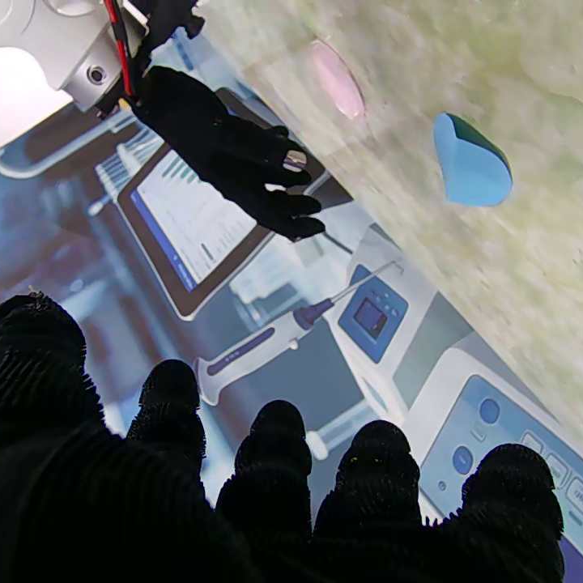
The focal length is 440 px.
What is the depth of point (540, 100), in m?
0.22
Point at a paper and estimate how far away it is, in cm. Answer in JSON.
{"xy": [470, 163], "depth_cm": 30.5}
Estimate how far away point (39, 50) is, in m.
0.28
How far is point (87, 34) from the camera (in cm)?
28.6
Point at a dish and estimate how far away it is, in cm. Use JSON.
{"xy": [338, 78], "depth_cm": 43.0}
